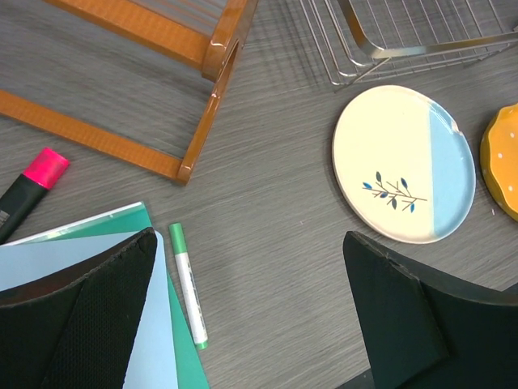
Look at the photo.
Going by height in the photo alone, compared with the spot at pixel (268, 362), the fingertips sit higher.
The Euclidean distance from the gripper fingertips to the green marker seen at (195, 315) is 7 inches.
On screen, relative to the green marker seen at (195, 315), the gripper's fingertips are higher.
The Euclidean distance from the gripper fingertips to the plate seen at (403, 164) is 13 inches.
